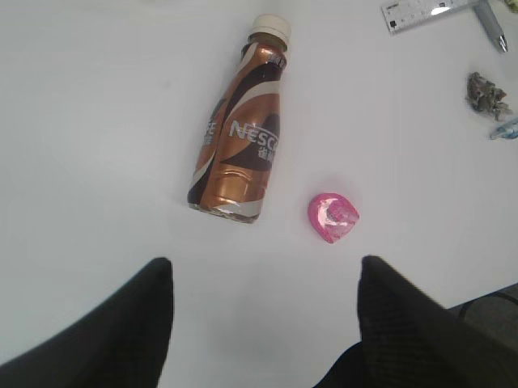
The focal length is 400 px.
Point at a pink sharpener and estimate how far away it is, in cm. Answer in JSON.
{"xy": [333, 216], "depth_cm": 33.9}
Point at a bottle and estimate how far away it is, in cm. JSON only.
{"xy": [236, 157], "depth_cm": 28.5}
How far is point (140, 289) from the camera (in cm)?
9.6
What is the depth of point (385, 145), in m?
0.365
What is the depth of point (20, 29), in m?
0.321
